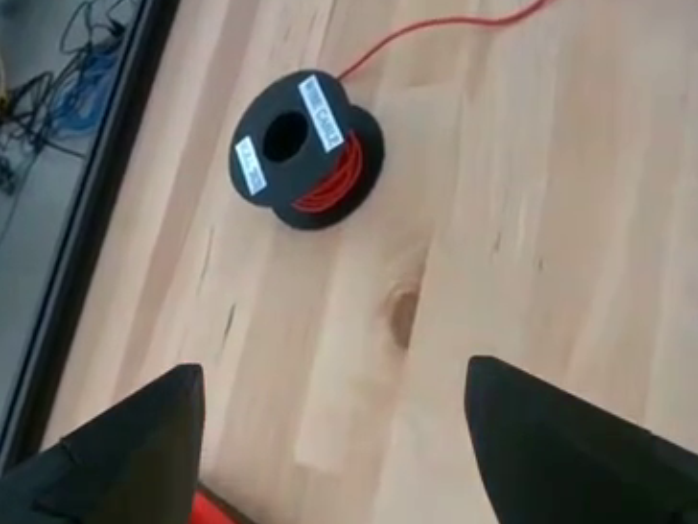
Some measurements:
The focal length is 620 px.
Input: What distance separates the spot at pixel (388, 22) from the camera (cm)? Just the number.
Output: 32.3
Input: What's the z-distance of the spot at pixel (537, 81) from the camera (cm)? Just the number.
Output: 26.7
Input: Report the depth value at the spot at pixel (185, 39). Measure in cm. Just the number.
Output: 41.5
